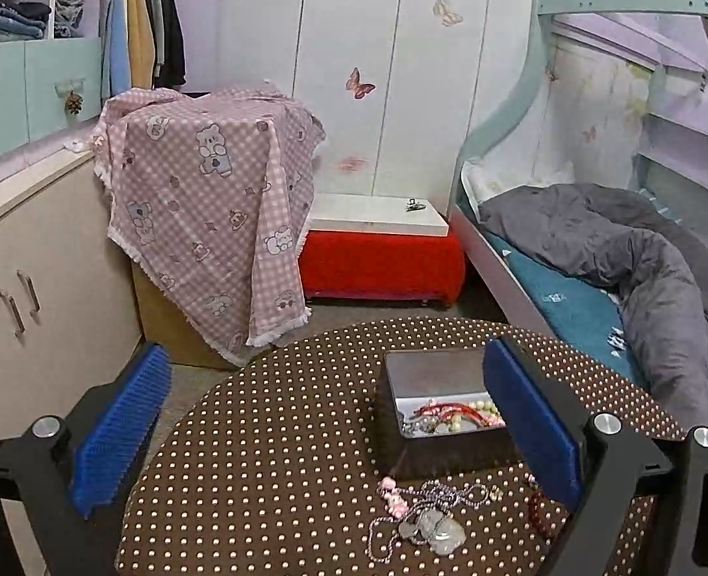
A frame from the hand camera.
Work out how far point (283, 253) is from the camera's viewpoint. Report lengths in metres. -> The depth is 0.995 metres.
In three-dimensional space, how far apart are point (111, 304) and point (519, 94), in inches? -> Estimated: 71.4 inches.
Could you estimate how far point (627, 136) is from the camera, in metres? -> Close to 1.730 metres.
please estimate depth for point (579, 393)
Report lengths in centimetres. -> Estimated at 40.3 centimetres.
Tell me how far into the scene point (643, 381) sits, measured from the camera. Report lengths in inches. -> It's roughly 31.3 inches from the lens.
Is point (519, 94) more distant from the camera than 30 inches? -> yep
